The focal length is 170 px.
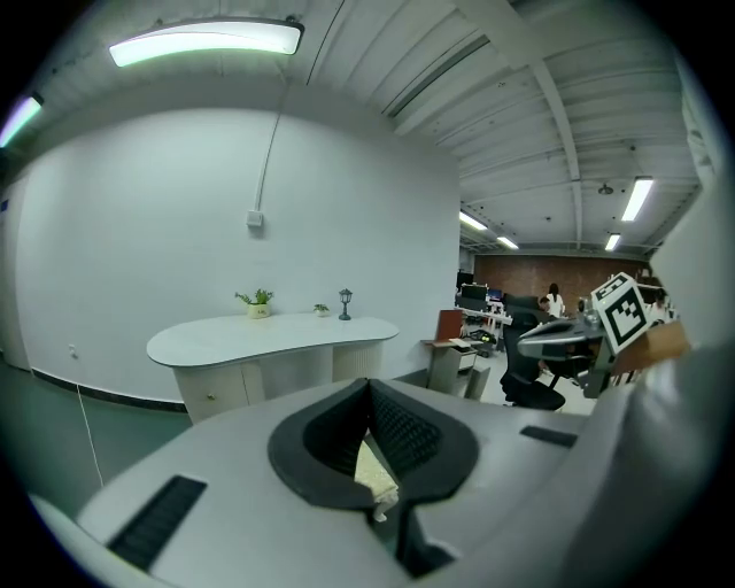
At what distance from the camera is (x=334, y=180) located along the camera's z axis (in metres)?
1.018

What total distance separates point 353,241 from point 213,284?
89.9cm

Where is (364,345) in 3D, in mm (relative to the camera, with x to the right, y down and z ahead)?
(-23, 256, 850)

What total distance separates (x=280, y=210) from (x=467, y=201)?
3773 mm

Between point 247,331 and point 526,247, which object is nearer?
point 247,331

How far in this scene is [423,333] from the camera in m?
1.700

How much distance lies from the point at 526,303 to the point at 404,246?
3268 millimetres

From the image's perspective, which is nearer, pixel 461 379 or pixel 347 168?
pixel 347 168

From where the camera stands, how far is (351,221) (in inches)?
44.50

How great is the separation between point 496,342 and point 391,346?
3.046 metres

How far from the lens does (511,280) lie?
494.0 cm

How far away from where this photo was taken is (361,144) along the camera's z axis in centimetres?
105.2

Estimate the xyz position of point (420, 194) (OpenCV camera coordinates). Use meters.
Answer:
(0.468, -0.904, 1.412)

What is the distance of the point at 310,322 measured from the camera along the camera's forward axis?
1.063 metres

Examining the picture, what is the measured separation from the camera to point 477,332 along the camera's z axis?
3307 millimetres

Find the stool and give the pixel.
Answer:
(371, 466)

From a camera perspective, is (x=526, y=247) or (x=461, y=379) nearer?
(x=461, y=379)

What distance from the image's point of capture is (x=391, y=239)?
1.319 m
